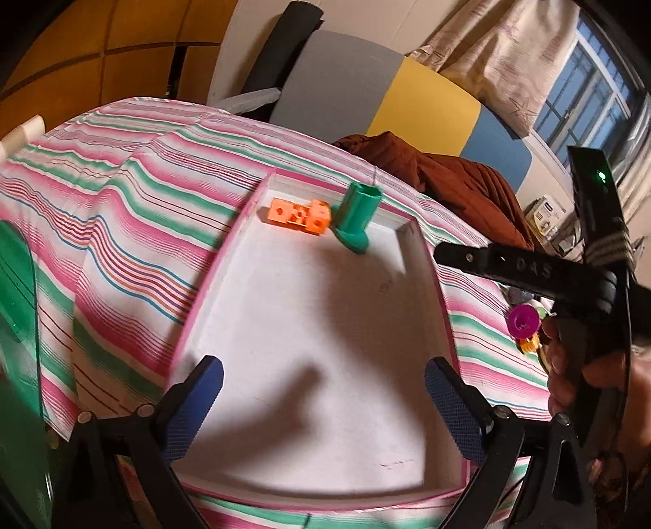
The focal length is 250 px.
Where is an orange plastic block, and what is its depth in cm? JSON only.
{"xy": [299, 216], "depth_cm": 23.8}
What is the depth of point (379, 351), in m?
0.190
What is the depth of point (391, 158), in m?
0.449
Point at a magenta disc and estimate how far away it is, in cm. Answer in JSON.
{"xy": [525, 322], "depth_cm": 28.5}
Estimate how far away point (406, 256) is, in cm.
28.0
